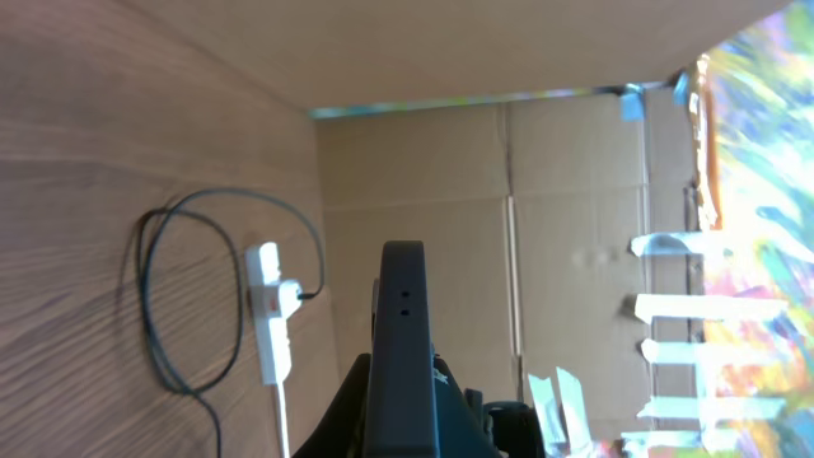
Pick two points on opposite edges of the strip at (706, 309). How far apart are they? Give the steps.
Actual span ≈ 32.6 cm
Endpoints: (635, 309), (786, 309)
Apparent span = 786 - 635 = 151 px
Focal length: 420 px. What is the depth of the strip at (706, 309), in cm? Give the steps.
Depth = focal length · actual span / apparent span = 420 · 32.6 / 151 = 90.7 cm
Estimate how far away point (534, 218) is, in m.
0.942
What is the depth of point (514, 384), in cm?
98.4
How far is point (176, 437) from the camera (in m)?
0.409
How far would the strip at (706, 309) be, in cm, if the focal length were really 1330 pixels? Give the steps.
Depth = focal length · actual span / apparent span = 1330 · 32.6 / 151 = 287.1 cm
